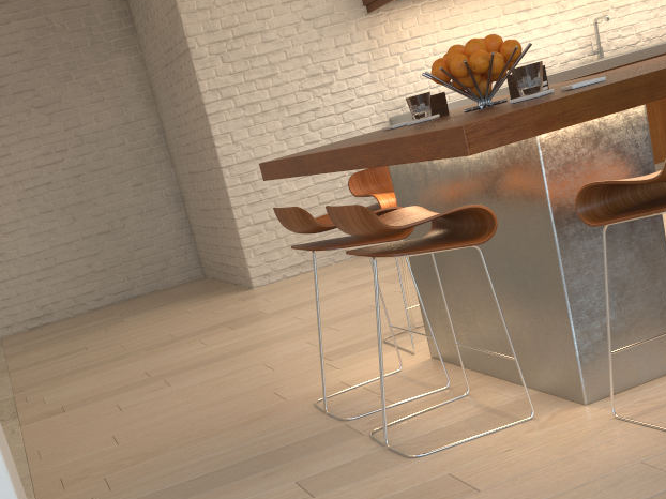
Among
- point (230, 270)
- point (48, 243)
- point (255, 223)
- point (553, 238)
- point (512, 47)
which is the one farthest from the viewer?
point (48, 243)

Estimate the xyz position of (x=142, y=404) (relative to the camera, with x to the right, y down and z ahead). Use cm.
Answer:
(-87, 71, 420)

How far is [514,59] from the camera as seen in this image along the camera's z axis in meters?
3.19

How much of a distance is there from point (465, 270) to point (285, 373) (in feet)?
3.74

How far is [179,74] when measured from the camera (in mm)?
6997

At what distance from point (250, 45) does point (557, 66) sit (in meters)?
2.46

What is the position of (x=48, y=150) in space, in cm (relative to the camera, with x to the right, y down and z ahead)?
(-234, -81, 771)

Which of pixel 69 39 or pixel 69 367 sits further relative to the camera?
pixel 69 39

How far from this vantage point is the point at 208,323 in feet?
19.2

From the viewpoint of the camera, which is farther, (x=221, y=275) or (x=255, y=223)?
(x=221, y=275)

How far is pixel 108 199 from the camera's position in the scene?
7.90 meters

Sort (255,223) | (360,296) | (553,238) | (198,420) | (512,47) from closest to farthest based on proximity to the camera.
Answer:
(553,238) → (512,47) → (198,420) → (360,296) → (255,223)

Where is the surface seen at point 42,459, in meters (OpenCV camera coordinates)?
(-1.19, 0.86, 3.69)

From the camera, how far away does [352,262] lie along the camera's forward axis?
683cm

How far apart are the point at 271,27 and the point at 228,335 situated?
249cm

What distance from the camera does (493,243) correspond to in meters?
3.12

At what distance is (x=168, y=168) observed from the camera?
26.5 feet

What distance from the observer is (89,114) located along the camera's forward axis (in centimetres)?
782

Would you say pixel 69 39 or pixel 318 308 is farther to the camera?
pixel 69 39

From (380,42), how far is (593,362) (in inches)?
181

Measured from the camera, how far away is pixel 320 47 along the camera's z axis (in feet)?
22.6

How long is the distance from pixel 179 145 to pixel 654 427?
567cm

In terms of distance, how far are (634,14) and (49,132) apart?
4.74m
